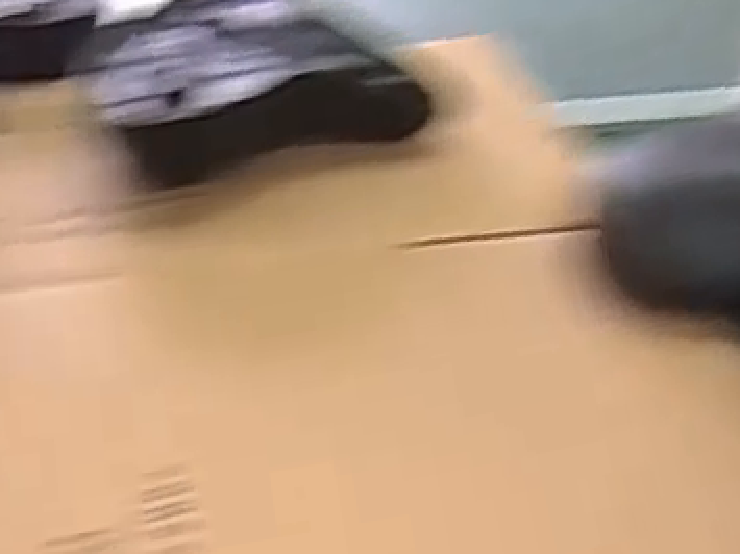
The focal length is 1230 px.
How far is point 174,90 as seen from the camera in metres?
0.841

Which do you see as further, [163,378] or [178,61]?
[178,61]

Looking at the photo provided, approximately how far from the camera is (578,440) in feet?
2.233

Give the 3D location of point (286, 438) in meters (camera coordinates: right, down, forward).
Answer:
(-0.051, 0.097, 0.751)

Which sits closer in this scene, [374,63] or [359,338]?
[359,338]

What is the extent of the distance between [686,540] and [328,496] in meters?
0.204

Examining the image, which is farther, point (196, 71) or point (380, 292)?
point (196, 71)

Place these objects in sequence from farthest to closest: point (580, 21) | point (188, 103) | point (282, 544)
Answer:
point (580, 21), point (188, 103), point (282, 544)

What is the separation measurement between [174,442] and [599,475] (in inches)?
9.99

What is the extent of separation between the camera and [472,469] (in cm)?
70.9

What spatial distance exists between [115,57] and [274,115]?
0.126 m

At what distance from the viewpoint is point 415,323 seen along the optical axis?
0.739m

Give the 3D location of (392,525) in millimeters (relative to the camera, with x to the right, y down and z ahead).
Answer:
(12, 141, 721)

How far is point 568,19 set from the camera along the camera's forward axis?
2.273m

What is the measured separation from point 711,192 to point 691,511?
0.171m

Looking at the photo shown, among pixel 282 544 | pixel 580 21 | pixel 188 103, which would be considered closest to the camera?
pixel 282 544

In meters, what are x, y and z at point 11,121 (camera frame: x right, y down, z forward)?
(-0.244, -0.106, 0.817)

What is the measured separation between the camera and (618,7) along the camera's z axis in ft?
7.204

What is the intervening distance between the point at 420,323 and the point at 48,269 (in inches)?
9.43

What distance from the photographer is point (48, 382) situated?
2.501 ft

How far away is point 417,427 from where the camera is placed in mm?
727

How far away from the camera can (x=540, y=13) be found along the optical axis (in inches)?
91.54

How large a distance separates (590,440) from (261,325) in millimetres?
212
